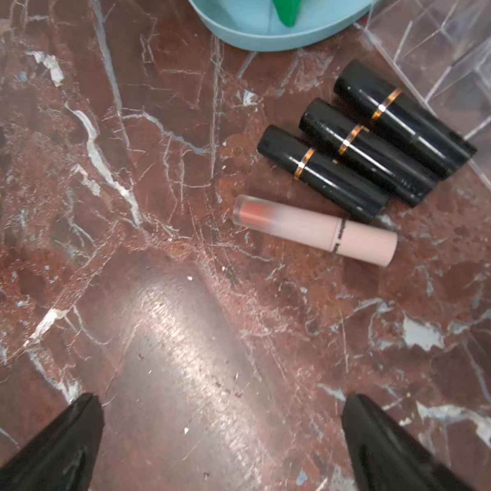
Question: Given the pink tube, is the blue dish seen at [245, 23] left or right of it in the image?
Answer: left

Question: Vertically in the image, from the blue dish seen at [245, 23] to the pink tube: up or down?
Answer: down

